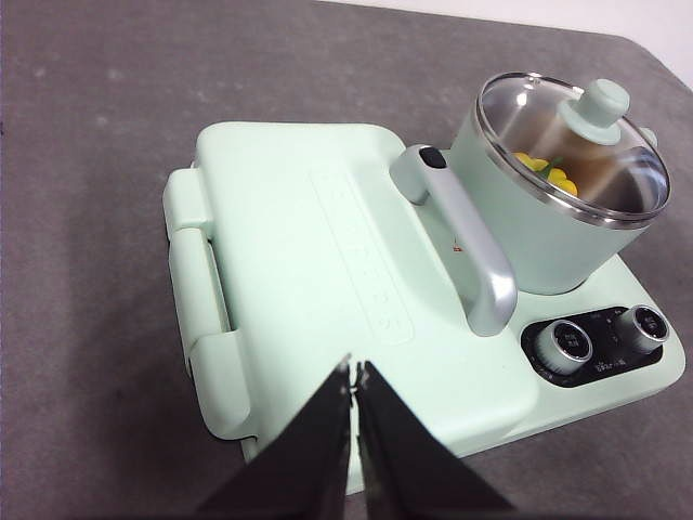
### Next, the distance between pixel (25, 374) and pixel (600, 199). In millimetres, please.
Around 437 mm

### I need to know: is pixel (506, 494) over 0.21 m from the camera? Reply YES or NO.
YES

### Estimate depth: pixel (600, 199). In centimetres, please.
Around 41.4 cm

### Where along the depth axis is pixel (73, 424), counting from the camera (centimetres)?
Around 28.8 cm

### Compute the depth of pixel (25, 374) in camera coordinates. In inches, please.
Around 11.7 in

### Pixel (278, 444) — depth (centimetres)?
Around 8.3 cm

